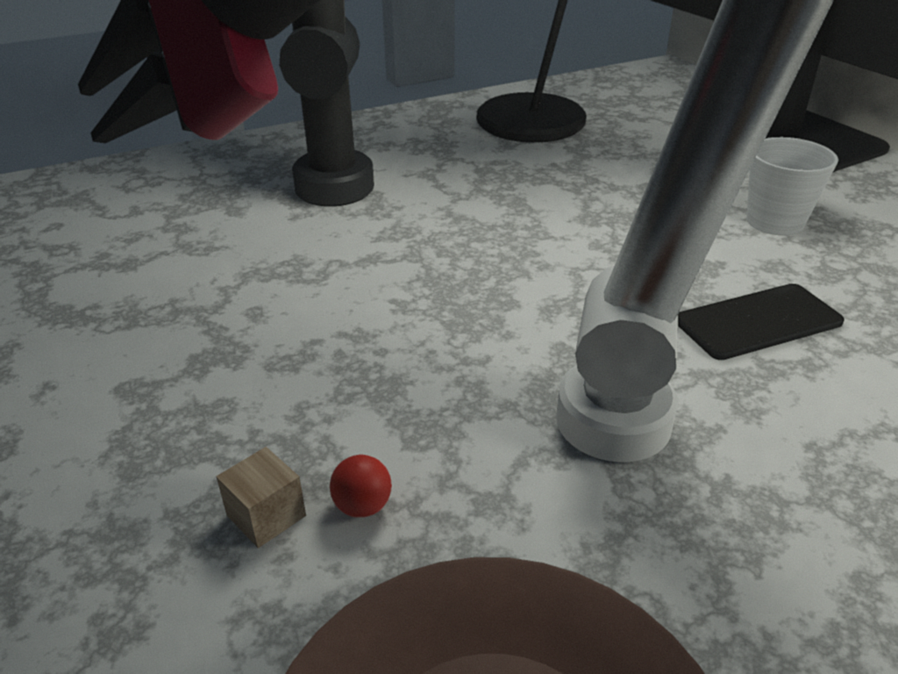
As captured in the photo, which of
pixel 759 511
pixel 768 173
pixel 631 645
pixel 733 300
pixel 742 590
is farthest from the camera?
pixel 768 173

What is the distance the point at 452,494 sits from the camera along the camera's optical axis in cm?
54.6

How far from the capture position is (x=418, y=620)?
0.45m

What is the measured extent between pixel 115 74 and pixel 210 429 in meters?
0.27

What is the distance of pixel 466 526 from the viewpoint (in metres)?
0.52

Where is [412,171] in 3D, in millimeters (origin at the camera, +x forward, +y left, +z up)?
(968, 45, 206)

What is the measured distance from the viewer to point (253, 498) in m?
0.49

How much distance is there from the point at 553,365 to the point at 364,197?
35.9 cm

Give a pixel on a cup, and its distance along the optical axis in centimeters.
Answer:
[784,188], 79.4 centimeters

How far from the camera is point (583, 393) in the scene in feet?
1.90

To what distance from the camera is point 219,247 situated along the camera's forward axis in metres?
0.82

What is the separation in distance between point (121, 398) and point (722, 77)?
1.642 ft

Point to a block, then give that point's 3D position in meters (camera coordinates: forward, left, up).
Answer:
(261, 496), at (0.495, 0.119, -0.101)

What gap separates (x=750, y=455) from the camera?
57.5cm

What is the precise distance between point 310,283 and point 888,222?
63.0 centimetres

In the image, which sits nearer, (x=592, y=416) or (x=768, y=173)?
(x=592, y=416)

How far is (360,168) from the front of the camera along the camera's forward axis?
893mm

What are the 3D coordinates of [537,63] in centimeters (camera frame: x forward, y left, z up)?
(381.3, -43.2, 133.8)

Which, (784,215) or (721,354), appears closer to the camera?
(721,354)
